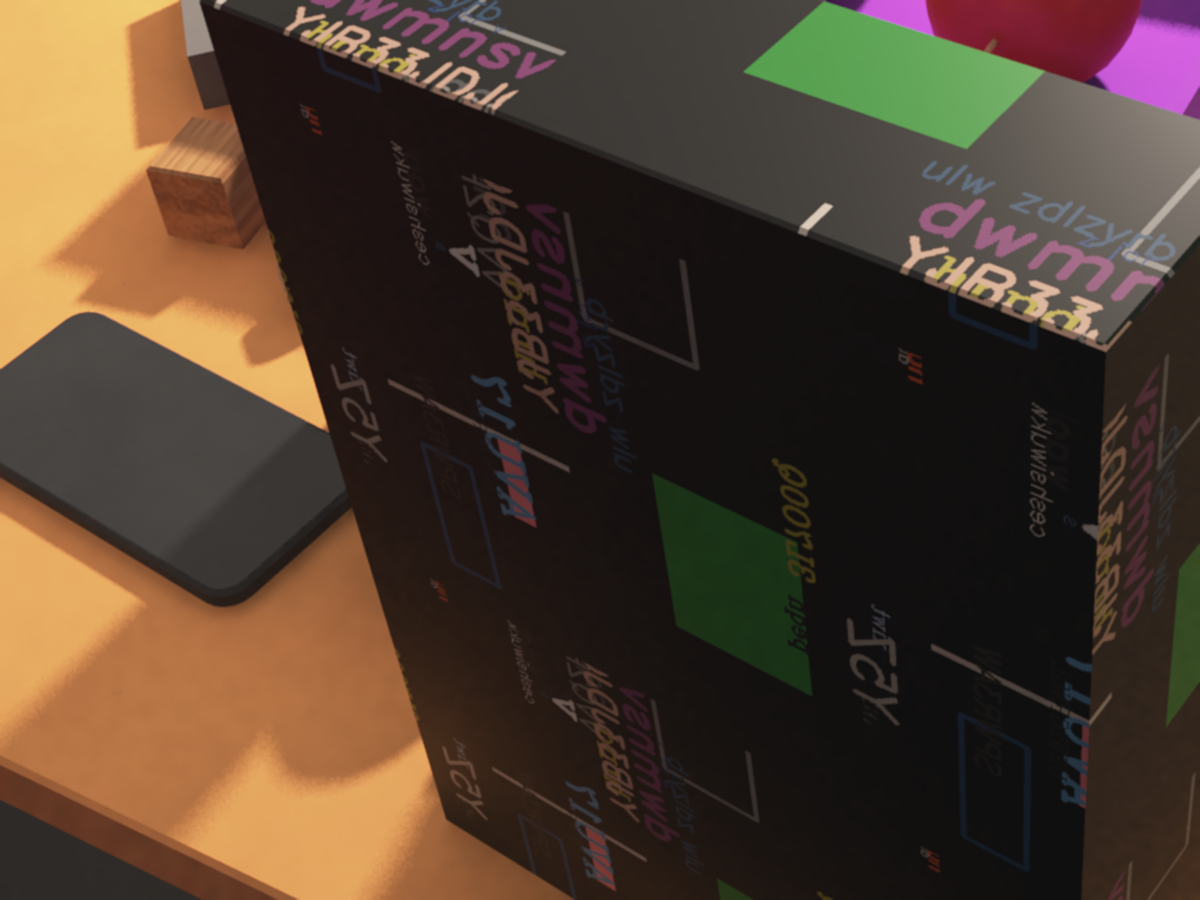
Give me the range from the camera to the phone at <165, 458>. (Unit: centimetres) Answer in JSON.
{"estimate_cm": 75.5}
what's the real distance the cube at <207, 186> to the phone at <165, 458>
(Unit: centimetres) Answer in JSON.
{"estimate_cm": 12.7}
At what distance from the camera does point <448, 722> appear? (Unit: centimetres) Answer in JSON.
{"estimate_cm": 59.1}
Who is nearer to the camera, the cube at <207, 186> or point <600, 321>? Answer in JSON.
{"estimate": "point <600, 321>"}
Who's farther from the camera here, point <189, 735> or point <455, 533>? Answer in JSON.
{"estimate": "point <189, 735>"}
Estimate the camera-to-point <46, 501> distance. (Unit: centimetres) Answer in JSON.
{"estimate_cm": 75.3}
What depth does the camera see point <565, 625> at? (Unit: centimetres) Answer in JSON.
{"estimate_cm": 51.0}
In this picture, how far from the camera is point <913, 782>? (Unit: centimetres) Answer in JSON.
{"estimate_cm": 45.2}
